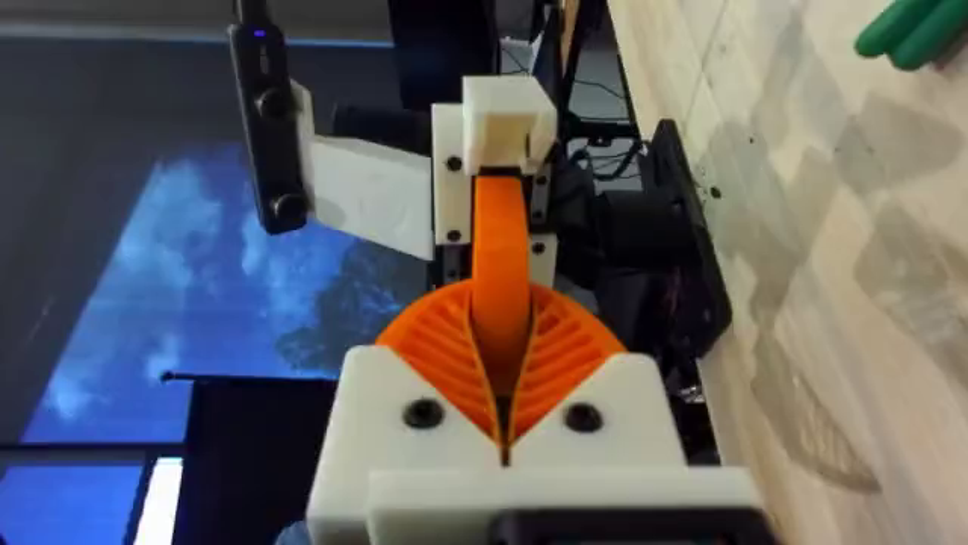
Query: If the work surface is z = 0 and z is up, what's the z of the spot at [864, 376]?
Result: 0.000 meters
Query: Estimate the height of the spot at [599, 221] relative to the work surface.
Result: 0.078 meters
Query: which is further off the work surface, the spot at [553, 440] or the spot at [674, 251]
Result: The spot at [553, 440]
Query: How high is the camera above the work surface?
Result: 0.185 meters
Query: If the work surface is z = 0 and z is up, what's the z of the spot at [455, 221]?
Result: 0.186 meters
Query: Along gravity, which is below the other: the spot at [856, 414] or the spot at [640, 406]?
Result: The spot at [856, 414]
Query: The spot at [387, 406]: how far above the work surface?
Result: 0.198 meters
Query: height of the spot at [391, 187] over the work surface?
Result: 0.222 meters
